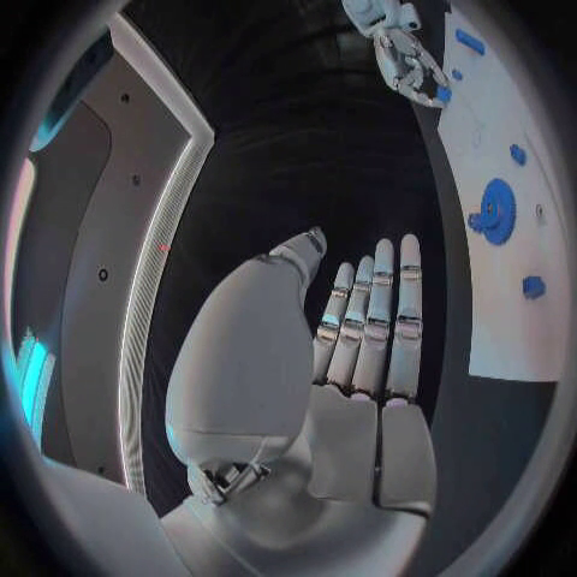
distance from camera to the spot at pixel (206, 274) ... 0.78 m.
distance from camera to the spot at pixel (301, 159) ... 0.73 m.
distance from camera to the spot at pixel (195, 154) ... 1.30 m.
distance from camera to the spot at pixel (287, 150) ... 0.79 m.
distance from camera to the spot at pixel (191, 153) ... 1.28 m.
